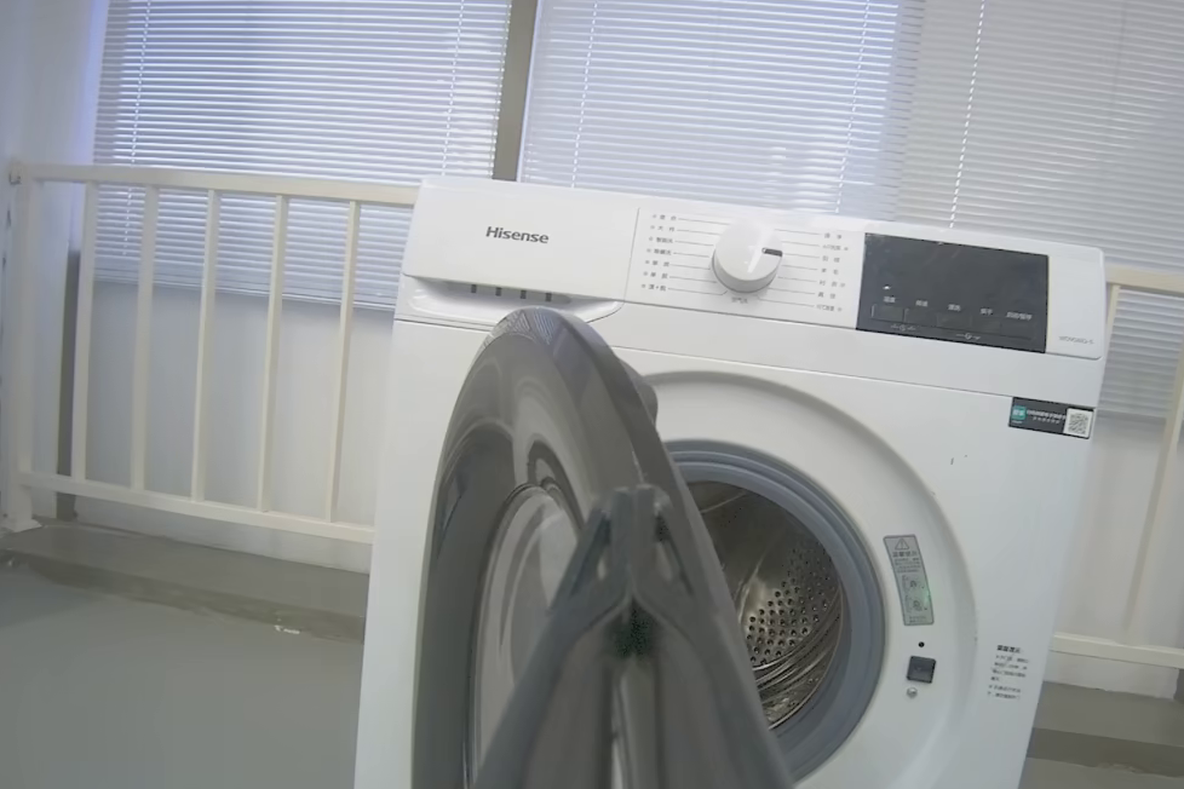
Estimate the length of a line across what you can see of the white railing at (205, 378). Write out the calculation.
Actual size: about 70.1 cm
Edge pixels: (200, 516), (215, 173)
Apparent size = sqrt((215 - 200)^2 + (516 - 173)^2) = 343 px
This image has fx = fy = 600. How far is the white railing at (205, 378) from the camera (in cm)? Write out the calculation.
Distance from the camera = focal length * actual size / apparent size = 600 * 70.1 / 343 = 122.6 cm
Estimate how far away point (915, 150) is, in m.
1.118
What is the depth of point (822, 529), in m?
0.509
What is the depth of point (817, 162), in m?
1.140
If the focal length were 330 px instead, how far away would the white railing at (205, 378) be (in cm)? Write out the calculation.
Distance from the camera = focal length * actual size / apparent size = 330 * 70.1 / 343 = 67.4 cm
